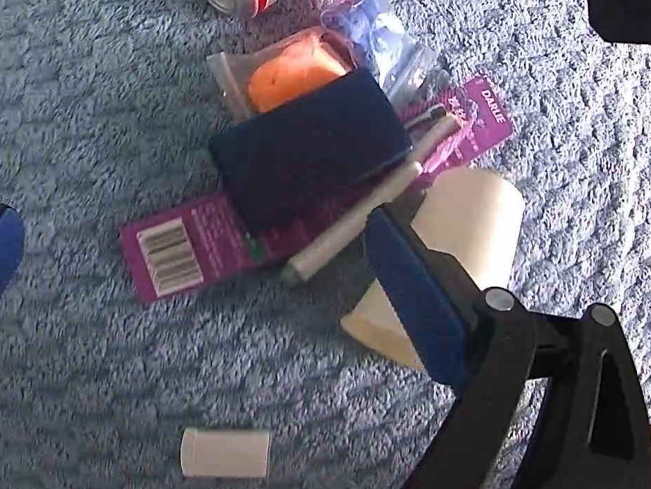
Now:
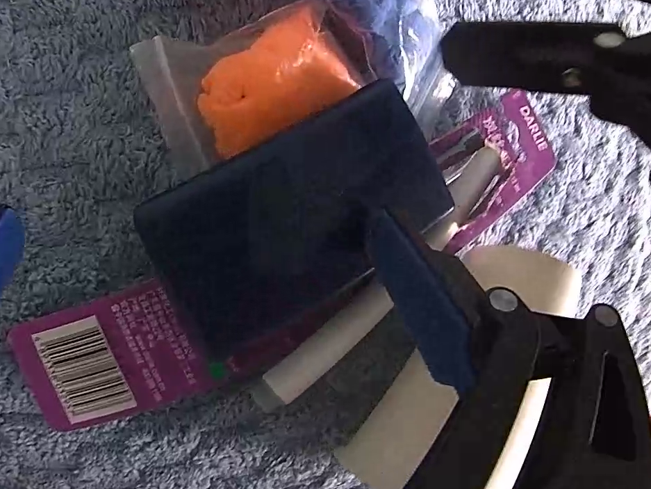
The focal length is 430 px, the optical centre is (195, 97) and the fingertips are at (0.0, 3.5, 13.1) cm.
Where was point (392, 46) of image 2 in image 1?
[367, 49]
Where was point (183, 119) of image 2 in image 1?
[238, 98]
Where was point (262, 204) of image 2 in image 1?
[283, 139]
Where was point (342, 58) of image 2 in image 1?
[336, 57]
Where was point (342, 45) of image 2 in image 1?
[335, 50]
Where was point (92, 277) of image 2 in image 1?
[180, 194]
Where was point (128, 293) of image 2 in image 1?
[203, 201]
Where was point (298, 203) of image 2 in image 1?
[305, 140]
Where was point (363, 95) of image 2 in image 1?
[346, 78]
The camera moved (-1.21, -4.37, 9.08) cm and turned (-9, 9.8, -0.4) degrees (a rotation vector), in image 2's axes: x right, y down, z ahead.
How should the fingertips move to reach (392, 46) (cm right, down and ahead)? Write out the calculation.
Same point in image 1: (367, 49)
Lens distortion: large, but it mostly cancels out here
Corrected for the turn = (367, 49) rotated by (9, -9.8, 0.4) degrees = (291, -16)
Parallax in x = 291 - 392 = -101 px
Pixels from centre = 291 - 195 = 96 px
Depth = (focal length * move right - pixels from centre * move ahead) / parallax = (430 * (-1.21) - 96 * 9.08) / (-101) = (-520.3 - 871.68) / (-101) = -1391.98 / (-101) = 13.8 cm
Right of the camera ≈ 6.9 cm
Down from the camera ≈ -1.8 cm
Offset = (right, down, depth) - fingertips = (6.9, -1.8, 13.8) - (0.0, 3.5, 13.1) = (6.9, -5.3, 0.7) cm
If I closed now, would that point be between the fingertips? no
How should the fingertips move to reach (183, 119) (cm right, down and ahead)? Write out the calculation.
Same point in image 1: (238, 98)
Lens distortion: small
Corrected for the turn = (238, 98) rotated by (9, -9.8, 0.4) degrees = (164, 30)
Parallax in y = 30 - 119 = -89 px
Pixels from centre = 30 - 97 = -67 px
Depth = (focal length * move down - pixels from centre * move ahead) / parallax = (430 * (-4.37) - (-67) * 9.08) / (-89) = (-1879.1 - (-608.36)) / (-89) = -1270.74 / (-89) = 14.3 cm
Right of the camera = (x - centre x) * depth / focal length = (183 - 195) * 14.3 / 430 = -0.4 cm
Down from the camera = (y - centre y) * depth / focal length = (119 - 97) * 14.3 / 430 = 0.7 cm
Offset = (right, down, depth) - fingertips = (-0.4, 0.7, 14.3) - (0.0, 3.5, 13.1) = (-0.4, -2.8, 1.2) cm
If I closed now, would that point be between the fingertips? no
